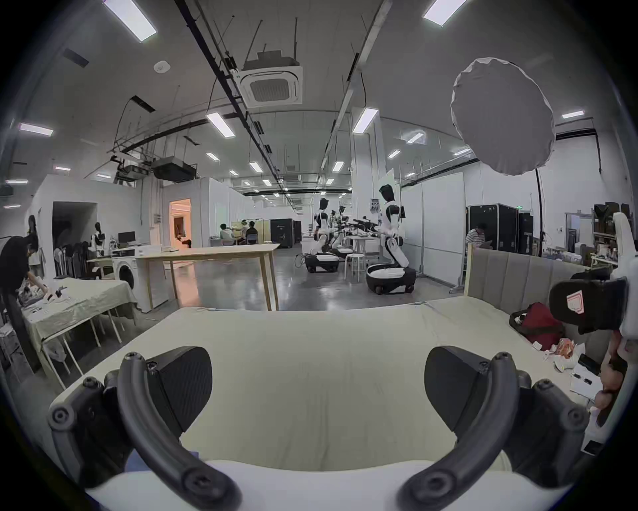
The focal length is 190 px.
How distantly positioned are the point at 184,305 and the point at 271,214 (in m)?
6.347

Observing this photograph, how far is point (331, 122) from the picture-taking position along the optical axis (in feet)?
19.523

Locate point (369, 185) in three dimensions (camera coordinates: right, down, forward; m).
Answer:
(1.633, -2.322, 5.774)

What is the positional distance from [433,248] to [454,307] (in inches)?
92.98

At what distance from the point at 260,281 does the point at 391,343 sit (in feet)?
10.529

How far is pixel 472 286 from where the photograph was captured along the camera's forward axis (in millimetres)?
1037

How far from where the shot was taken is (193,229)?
612.6 cm

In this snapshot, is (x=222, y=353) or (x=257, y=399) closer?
(x=257, y=399)

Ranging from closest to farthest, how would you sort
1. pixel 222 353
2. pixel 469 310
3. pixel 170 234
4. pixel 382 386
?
pixel 382 386 → pixel 222 353 → pixel 469 310 → pixel 170 234

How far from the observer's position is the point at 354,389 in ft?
1.544

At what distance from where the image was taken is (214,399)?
1.300ft

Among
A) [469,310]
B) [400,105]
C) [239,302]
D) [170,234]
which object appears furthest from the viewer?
[170,234]

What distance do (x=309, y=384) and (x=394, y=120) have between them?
8.117 metres

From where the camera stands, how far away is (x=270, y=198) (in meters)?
8.158

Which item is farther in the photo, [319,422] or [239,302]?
[239,302]

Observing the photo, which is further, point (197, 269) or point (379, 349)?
point (197, 269)

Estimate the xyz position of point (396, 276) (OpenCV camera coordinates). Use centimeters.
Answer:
(104.7, 27.9, 243.2)

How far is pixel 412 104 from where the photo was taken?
4371mm

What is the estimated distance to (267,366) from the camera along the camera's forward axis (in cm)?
58.5

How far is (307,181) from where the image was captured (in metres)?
8.443

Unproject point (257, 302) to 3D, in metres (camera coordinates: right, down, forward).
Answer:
(-0.863, 0.650, 2.489)

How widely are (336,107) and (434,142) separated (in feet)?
15.209

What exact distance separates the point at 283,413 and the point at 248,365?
259 mm
